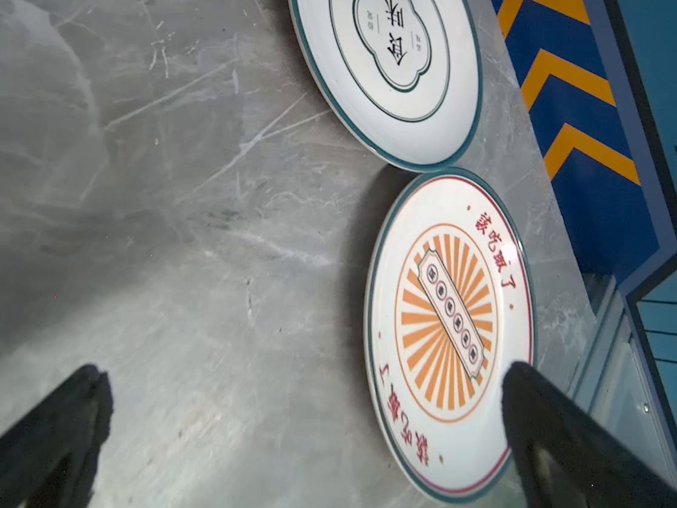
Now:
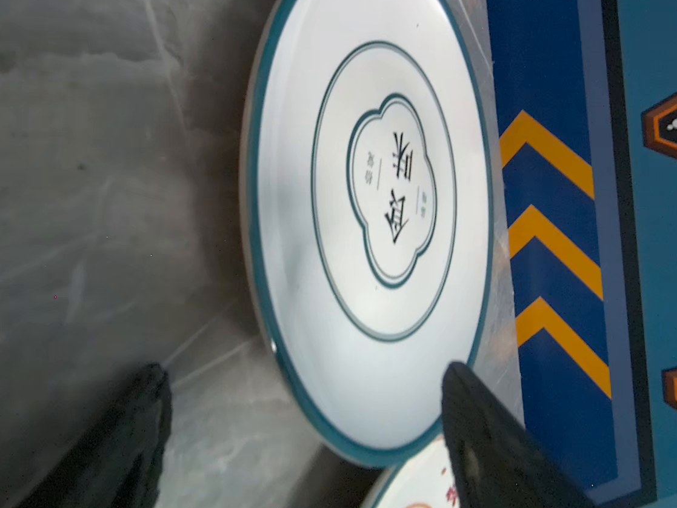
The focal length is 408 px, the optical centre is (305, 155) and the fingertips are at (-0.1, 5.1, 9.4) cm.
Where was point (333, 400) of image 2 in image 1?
[372, 135]
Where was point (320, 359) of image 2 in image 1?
[361, 118]
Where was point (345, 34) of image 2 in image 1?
out of view
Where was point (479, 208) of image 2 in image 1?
[466, 41]
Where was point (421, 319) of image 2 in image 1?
[431, 111]
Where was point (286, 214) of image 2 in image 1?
[322, 48]
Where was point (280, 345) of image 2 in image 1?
[336, 104]
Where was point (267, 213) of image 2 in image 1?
[313, 46]
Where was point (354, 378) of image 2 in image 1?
[387, 133]
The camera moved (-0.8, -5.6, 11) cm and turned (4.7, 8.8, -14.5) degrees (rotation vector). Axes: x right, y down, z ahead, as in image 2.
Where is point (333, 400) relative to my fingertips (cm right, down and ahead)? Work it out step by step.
In image 1: (372, 135)
Lens distortion: small, but non-square pixels can throw off triangulation
Depth ~ 12.3 cm
Right of the camera ~ 0.9 cm
Down from the camera ~ 6.9 cm
From the fingertips = (right, down, depth) - fingertips = (0.9, 6.9, 12.3) - (-0.1, 5.1, 9.4) = (1.0, 1.8, 2.9) cm
Between the fingers? no
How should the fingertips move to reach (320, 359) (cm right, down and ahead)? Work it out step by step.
In image 1: (361, 118)
Lens distortion: small, but non-square pixels can throw off triangulation
Depth ~ 12.6 cm
Right of the camera ~ 0.5 cm
Down from the camera ~ 5.9 cm
From the fingertips = (right, down, depth) - fingertips = (0.5, 5.9, 12.6) - (-0.1, 5.1, 9.4) = (0.6, 0.8, 3.2) cm
Between the fingers? no
